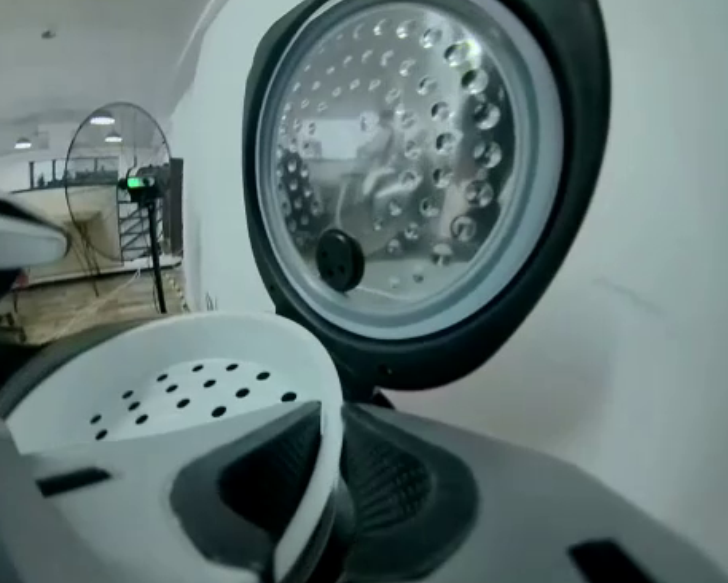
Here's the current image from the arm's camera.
- What's the depth to the spot at (x=120, y=219)?
1: 52.7 inches
2: 90.5 inches
- 2
- Can you tell if the spot at (x=477, y=399) is more than 30 inches away from the camera?
1: Yes
2: No
- 2
- distance camera the spot at (x=279, y=78)
1: 2.6 inches
2: 5.8 inches
3: 8.7 inches
4: 3.9 inches
- 2
- What margin of depth does the spot at (x=421, y=408) have over the spot at (x=362, y=384)?
1: 28.5 inches
2: 18.1 inches
3: 11.5 inches
4: 7.3 inches
- 4
- In this picture, how far from the camera is the spot at (x=408, y=429)?
1: 16.7 inches
2: 3.3 inches
3: 5.7 inches
4: 9.7 inches
- 2
- Find the distance between the spot at (x=477, y=399) and the spot at (x=120, y=219).
1: 166.1 inches
2: 250.7 inches
- 1
- Say the depth of the spot at (x=395, y=80).
1: 6.1 inches
2: 4.1 inches
- 2
